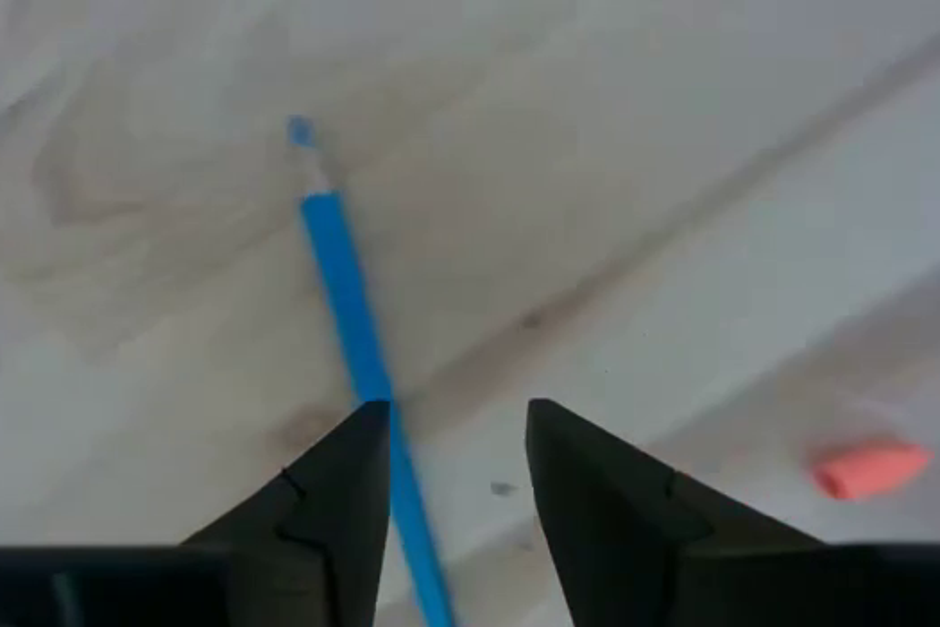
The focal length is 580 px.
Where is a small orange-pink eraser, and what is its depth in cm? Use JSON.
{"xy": [872, 468], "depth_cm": 13.9}
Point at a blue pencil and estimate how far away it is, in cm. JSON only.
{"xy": [323, 206], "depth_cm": 11.6}
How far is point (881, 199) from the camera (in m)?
0.122
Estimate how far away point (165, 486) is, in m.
0.138
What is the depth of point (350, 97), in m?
0.110
